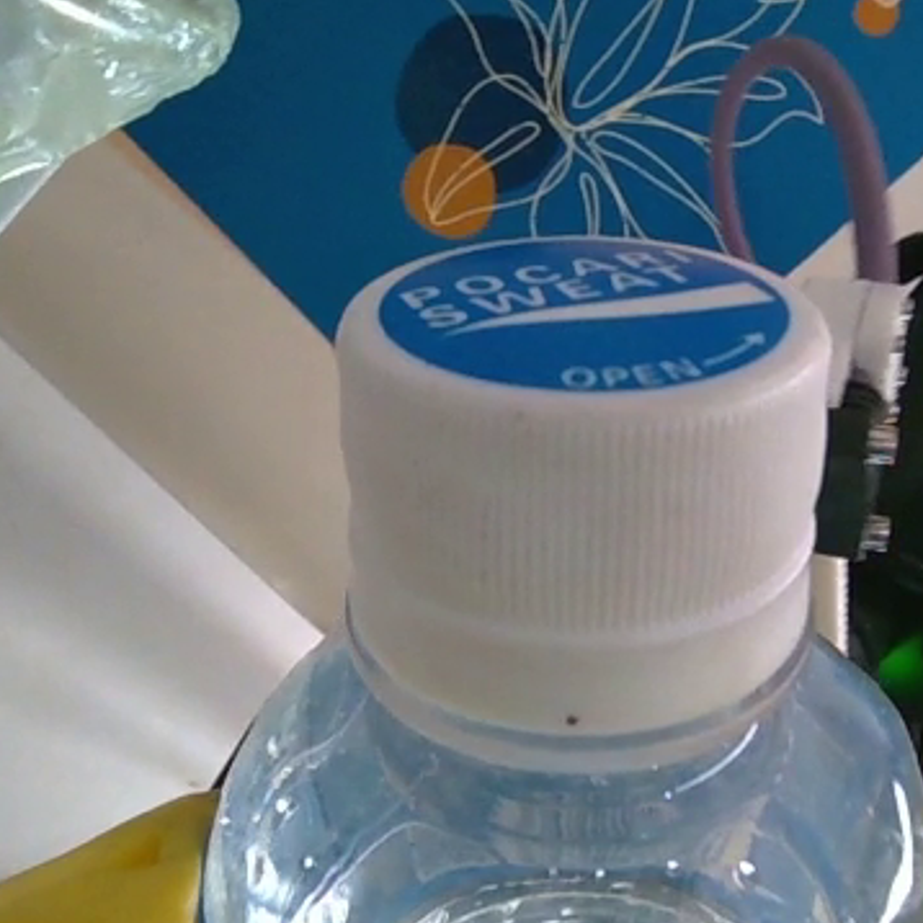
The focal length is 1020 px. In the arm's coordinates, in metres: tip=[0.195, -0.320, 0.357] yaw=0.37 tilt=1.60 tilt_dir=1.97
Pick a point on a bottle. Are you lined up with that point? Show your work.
Bottle: pixel (576, 834)
Spot straight below the gripper: (567, 868)
Gap right in the picture ≈ -0.010 m
Gap up in the picture ≈ -0.011 m (measured parallel to the ground, though from here the point appears above the landing spot)
Picture right, in the arm's axes = (cos(yaw), sin(yaw)) = (cos(0.37), sin(0.37)) = (0.932, 0.362)
Picture up, in the arm's axes = (-sin(yaw), cos(yaw)) = (-0.362, 0.932)
Move = gap right · picture right + gap up · picture up = -0.010 · (0.932, 0.362) + (-0.011) · (-0.362, 0.932) = (-0.005, -0.014) m
New position = tip + move = (0.195, -0.320) + (-0.005, -0.014) = (0.190, -0.334) m
Distance to move = √((-0.005)² + (-0.014)²) = 0.015 m
Lined up (within 0.02 m)? 0.015 < 0.02, so yes
